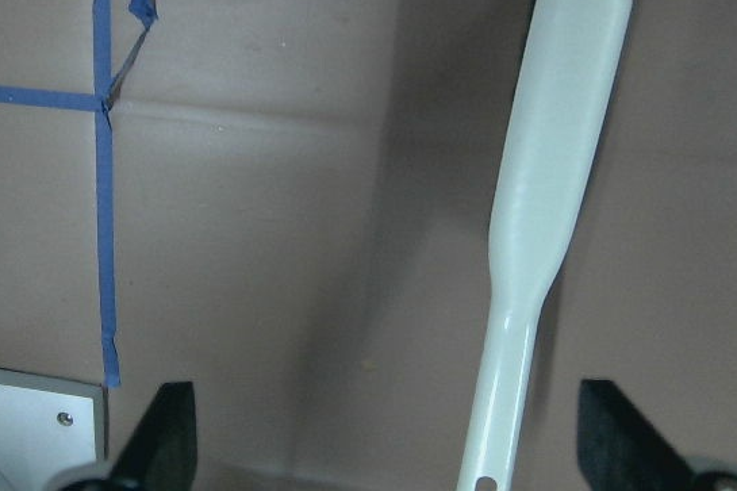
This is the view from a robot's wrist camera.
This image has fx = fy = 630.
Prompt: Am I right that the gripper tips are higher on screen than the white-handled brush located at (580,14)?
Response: No

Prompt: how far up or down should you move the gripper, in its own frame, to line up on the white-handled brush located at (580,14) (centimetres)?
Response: Up: 10.9 centimetres

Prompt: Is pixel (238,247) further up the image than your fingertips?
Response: Yes

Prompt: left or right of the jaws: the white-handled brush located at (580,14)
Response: Right

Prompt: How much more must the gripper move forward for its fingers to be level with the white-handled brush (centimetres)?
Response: ~11.2 centimetres

